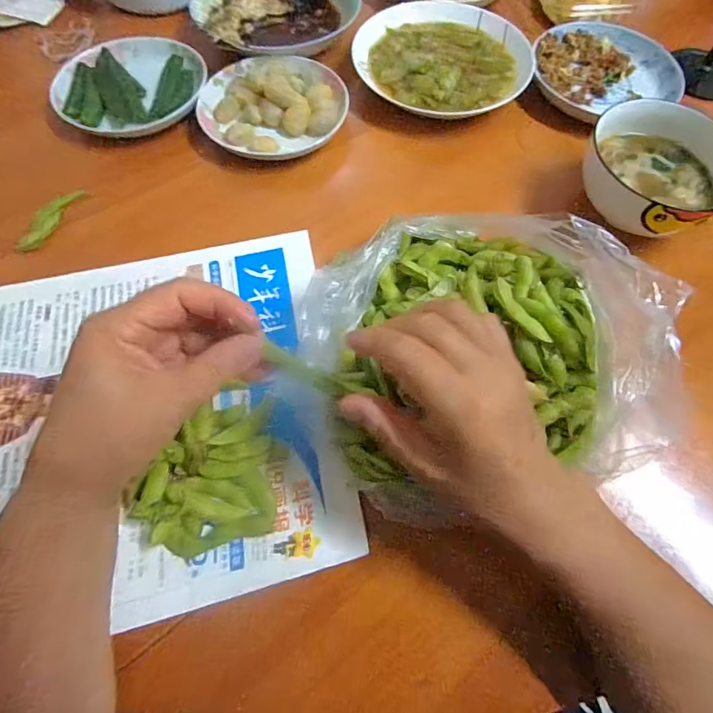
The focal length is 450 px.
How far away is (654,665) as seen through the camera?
0.272 m

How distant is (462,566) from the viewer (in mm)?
321

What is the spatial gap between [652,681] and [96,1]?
900mm

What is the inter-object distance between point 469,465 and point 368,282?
0.176 m

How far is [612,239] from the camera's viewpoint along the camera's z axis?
0.300 meters

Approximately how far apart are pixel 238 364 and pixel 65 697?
190 mm

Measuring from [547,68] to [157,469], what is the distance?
0.566 meters

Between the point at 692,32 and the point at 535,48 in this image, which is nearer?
the point at 535,48

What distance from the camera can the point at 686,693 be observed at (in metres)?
0.259

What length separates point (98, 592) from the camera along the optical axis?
0.286 meters

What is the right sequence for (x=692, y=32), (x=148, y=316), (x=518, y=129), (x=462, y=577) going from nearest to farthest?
(x=148, y=316)
(x=462, y=577)
(x=518, y=129)
(x=692, y=32)

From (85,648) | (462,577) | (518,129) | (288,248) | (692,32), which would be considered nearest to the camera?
(85,648)

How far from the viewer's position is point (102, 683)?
0.296 metres

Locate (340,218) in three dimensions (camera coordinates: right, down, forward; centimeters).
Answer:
(-1.3, -15.9, 49.7)

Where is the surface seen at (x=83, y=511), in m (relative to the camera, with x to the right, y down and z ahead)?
(-0.132, 0.073, 0.256)

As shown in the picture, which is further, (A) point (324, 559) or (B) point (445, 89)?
(B) point (445, 89)

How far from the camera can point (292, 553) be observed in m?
0.327

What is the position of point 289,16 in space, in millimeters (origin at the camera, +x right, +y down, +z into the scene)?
(-83, -435, 536)

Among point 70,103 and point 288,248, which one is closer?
point 288,248

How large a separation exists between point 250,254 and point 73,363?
0.204 metres

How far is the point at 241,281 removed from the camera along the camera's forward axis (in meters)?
0.407

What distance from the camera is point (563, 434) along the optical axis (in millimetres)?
319

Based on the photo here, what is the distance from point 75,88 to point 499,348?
533mm
